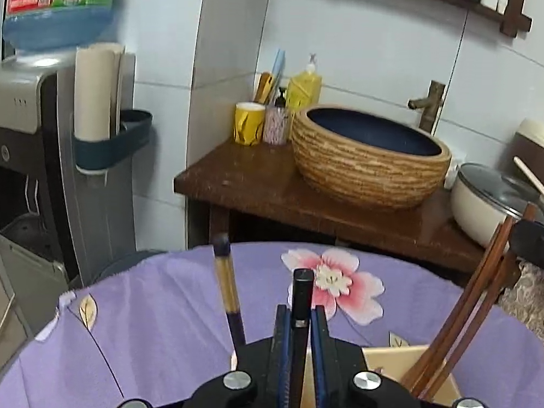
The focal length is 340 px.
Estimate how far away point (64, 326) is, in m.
0.312
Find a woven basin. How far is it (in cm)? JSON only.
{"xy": [358, 157], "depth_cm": 61.8}
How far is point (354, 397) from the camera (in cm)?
7.4
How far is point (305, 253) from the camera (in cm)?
52.7
